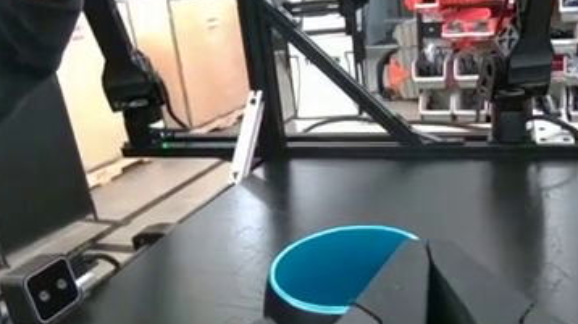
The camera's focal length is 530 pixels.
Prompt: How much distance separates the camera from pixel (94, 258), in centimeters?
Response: About 53.2 cm

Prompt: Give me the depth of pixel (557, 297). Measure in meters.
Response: About 0.380 m

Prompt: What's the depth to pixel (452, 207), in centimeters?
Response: About 56.5 cm

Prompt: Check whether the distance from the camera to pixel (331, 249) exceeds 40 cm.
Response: Nope

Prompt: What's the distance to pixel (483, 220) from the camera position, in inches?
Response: About 20.6 in

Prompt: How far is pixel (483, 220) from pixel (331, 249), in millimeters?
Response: About 283 mm

